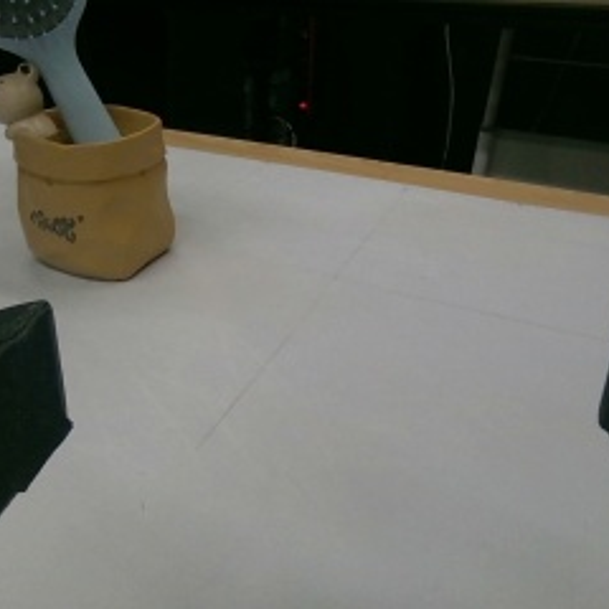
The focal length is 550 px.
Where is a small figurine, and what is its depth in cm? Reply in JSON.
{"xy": [11, 95], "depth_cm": 26.3}
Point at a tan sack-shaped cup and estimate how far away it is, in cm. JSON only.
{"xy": [95, 206], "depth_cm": 27.5}
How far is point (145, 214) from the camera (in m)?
0.293
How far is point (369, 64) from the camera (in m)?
1.740
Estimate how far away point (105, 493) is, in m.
0.186
